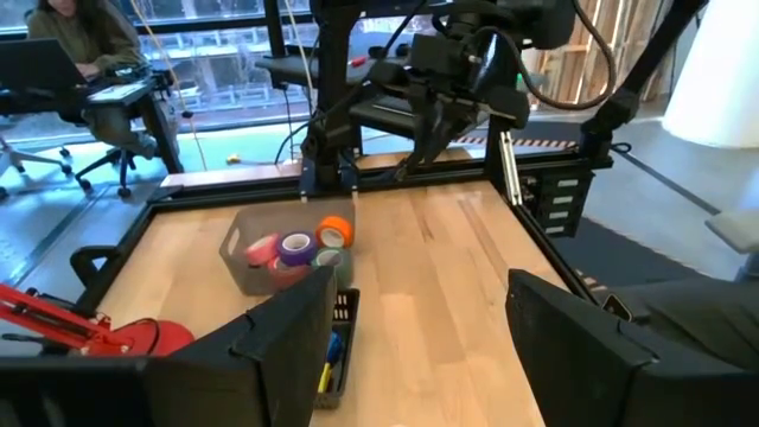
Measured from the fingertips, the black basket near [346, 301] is 43.0 centimeters away.
